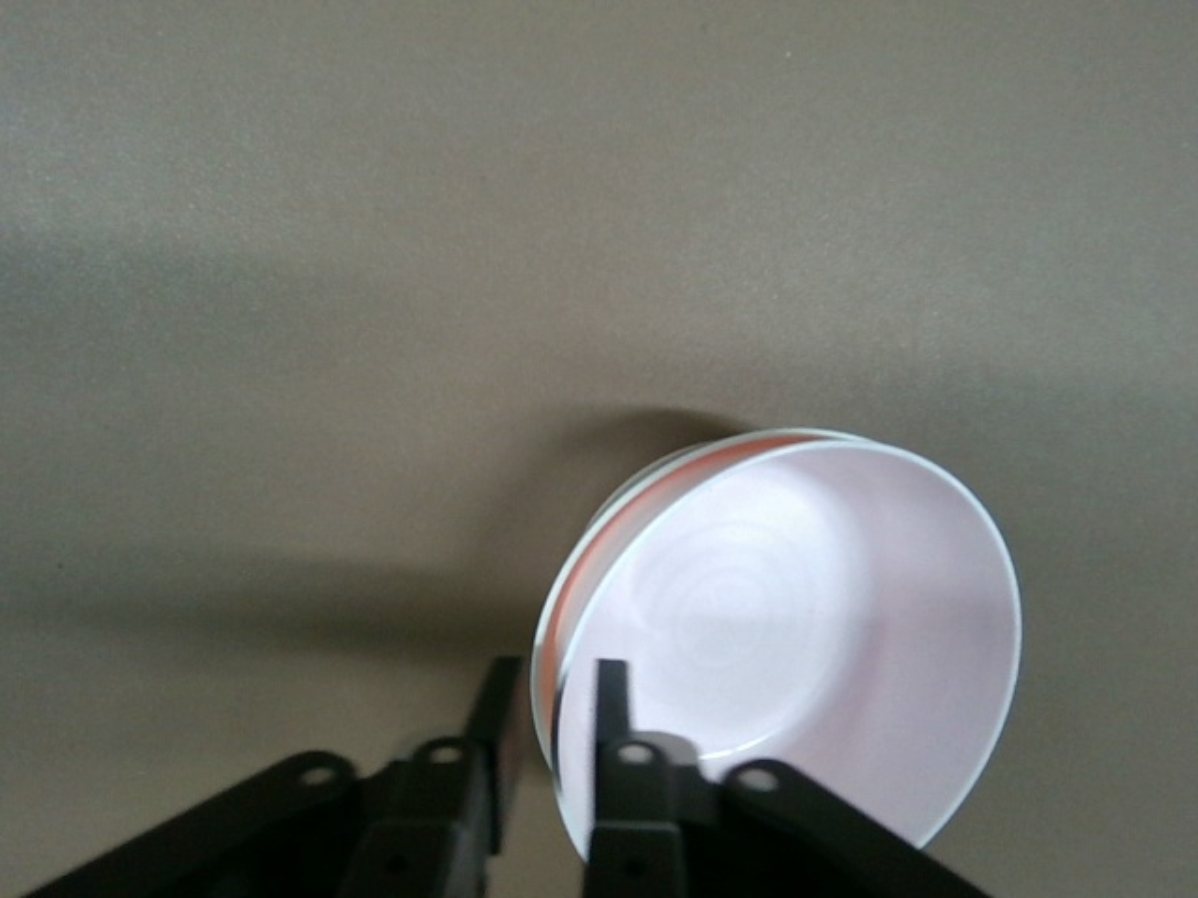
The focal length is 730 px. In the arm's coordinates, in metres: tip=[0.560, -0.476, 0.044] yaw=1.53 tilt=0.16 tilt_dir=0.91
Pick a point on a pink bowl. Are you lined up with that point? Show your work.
Pink bowl: at (803, 618)
Spot straight below the gripper: (559, 731)
Error right in the picture ≈ 0.067 m
Error up in the picture ≈ 0.012 m
Picture right, in the arm's axes = (cos(yaw), sin(yaw)) = (cos(1.53), sin(1.53)) = (0.041, 0.999)
Picture up, in the arm's axes = (-sin(yaw), cos(yaw)) = (-0.999, 0.041)
Move = error right × picture right + error up × picture up = 0.067 × (0.041, 0.999) + 0.012 × (-0.999, 0.041) = (-0.009, 0.067) m
New position = tip + move = (0.560, -0.476) + (-0.009, 0.067) = (0.551, -0.409) m
Length of the move = √((-0.009)² + 0.067²) = 0.068 m
Lined up (within 0.02 m)? 0.068 ≥ 0.02, so no
